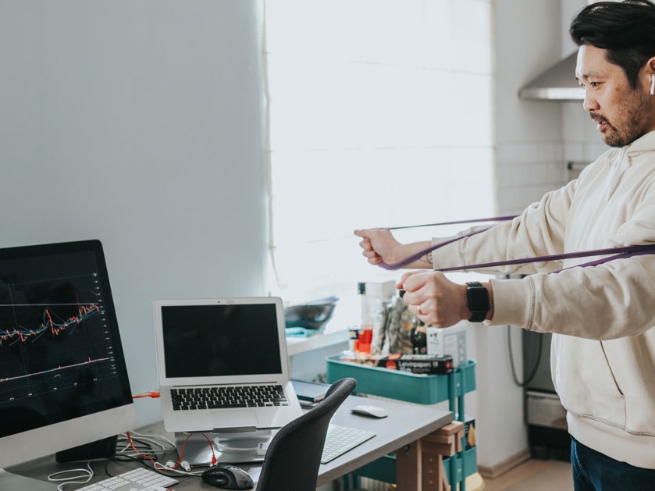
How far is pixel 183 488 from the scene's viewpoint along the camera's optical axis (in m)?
2.01

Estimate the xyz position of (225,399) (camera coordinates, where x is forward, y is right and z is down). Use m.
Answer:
(2.39, -0.26, 0.39)

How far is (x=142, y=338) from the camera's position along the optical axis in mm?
2595

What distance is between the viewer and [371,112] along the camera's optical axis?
342cm

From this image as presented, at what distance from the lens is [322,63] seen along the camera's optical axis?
3.17 metres

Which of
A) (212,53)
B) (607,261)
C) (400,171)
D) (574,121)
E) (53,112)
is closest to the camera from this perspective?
(607,261)

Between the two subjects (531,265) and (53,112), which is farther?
(531,265)

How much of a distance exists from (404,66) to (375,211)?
0.59 meters

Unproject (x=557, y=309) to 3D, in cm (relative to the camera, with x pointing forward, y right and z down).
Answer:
(158, 39, 11)

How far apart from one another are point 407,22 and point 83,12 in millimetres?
1544

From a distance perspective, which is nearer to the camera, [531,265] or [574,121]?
[531,265]

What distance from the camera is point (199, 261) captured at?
9.08 feet

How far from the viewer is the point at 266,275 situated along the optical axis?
9.85ft

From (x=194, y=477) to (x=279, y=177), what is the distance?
1.21m

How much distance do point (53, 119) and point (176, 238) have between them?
53 cm

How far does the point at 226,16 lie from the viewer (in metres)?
2.81

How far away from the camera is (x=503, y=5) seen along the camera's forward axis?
14.0ft

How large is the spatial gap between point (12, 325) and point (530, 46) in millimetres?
3174

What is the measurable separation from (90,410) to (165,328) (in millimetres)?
326

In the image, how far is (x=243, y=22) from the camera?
2.86m

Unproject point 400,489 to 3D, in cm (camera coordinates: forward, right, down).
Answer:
(256, 20, 67)

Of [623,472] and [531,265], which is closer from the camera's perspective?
[623,472]

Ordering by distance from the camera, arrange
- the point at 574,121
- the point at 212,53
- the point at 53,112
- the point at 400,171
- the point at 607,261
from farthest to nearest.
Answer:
1. the point at 574,121
2. the point at 400,171
3. the point at 212,53
4. the point at 53,112
5. the point at 607,261
